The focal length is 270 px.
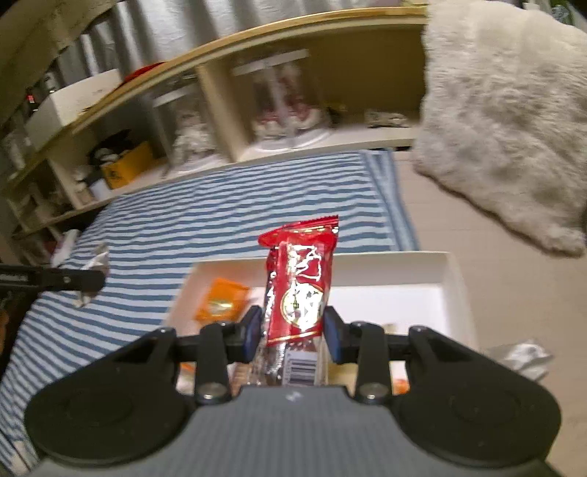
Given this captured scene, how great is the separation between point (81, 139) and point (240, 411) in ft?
3.778

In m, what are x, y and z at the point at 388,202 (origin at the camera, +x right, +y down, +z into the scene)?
(0.142, -0.071, 0.388)

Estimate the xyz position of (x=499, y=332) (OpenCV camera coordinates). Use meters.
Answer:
(0.228, 0.092, 0.229)

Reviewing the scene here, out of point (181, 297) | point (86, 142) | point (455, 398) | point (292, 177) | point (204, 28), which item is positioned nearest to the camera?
point (455, 398)

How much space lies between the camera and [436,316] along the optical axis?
0.257 metres

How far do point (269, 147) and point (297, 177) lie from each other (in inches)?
5.97

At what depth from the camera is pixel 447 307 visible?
25.6cm

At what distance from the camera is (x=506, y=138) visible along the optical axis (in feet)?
0.841

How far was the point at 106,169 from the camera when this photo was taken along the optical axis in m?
0.710

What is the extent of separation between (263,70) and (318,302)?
0.515m

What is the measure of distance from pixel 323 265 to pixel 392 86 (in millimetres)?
713

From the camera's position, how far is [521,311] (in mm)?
234

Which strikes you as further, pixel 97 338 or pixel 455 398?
pixel 97 338

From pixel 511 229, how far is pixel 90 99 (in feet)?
3.529

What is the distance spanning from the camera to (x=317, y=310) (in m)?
0.133

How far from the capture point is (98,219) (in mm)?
625

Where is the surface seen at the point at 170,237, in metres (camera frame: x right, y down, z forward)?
(-0.226, -0.023, 0.463)

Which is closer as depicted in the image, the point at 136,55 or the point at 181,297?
the point at 181,297

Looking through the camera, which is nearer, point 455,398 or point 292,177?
point 455,398

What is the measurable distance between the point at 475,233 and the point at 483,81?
220mm

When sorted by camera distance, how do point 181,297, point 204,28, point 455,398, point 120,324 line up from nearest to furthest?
point 455,398 → point 181,297 → point 120,324 → point 204,28

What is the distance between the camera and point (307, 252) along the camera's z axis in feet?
0.495

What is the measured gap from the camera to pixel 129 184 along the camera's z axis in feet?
2.434
